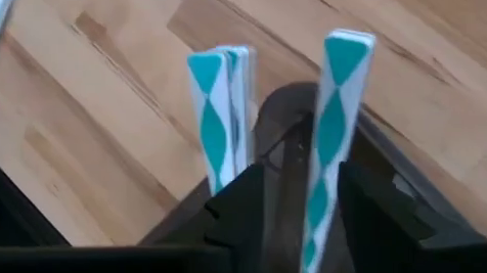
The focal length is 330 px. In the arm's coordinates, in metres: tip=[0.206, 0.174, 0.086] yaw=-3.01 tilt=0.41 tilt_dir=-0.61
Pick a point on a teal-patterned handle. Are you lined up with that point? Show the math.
Teal-patterned handle: at (326, 140)
Going straight down, the gripper lands at: (311, 166)
Error right in the image ≈ 0.005 m
Error up in the image ≈ 0.010 m
Image right, in the arm's axes = (cos(yaw), sin(yaw)) = (cos(-3.01), sin(-3.01)) = (-0.991, -0.131)
Image up, in the arm's axes = (-sin(yaw), cos(yaw)) = (0.131, -0.991)
Move = error right × image right + error up × image up = 0.005 × (-0.991, -0.131) + 0.010 × (0.131, -0.991) = (-0.004, -0.011) m
New position = tip + move = (0.206, 0.174) + (-0.004, -0.011) = (0.202, 0.163) m
Length of the move = √((-0.004)² + (-0.011)²) = 0.012 m
Lined up (within 0.02 m)? 0.012 < 0.02, so yes
